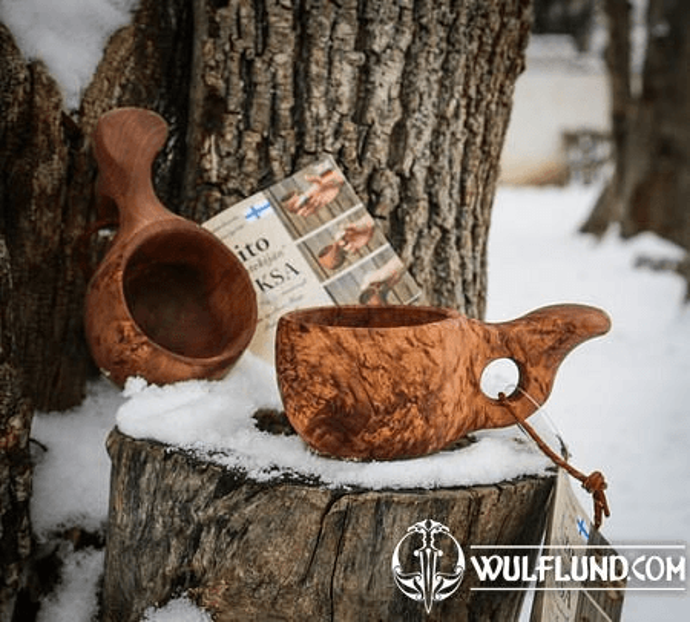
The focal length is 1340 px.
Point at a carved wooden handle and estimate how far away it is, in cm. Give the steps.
Position in the image: (538, 351)
Opposite edges: (483, 426), (580, 305)
Span in pixels = √((580 - 483)² + (426 - 305)²) = 155 px
True span ≈ 7.4 cm
Distance from the camera = focal length × true span / span in pixels = 1340 × 7.4 / 155 = 64.0 cm
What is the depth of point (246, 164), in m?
0.779
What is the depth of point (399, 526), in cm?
60.8
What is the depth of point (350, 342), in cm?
61.0
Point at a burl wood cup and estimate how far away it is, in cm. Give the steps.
Position in the image: (414, 373)
Opposite edges: (282, 391), (607, 330)
Span in pixels = √((607 - 282)² + (391 - 330)²) = 331 px
True span ≈ 15.3 cm
Distance from the camera = focal length × true span / span in pixels = 1340 × 15.3 / 331 = 61.9 cm
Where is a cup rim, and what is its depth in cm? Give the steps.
Position in the image: (370, 316)
Opposite edges: (281, 317), (460, 316)
Span in pixels = √((460 - 281)² + (317 - 316)²) = 179 px
True span ≈ 9.2 cm
Distance from the camera = focal length × true span / span in pixels = 1340 × 9.2 / 179 = 68.9 cm
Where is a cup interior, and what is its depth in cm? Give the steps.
Position in the image: (189, 294)
Opposite edges: (137, 248), (247, 342)
Span in pixels = √((247 - 137)² + (342 - 248)²) = 145 px
True span ≈ 8.0 cm
Distance from the camera = focal length × true span / span in pixels = 1340 × 8.0 / 145 = 73.9 cm
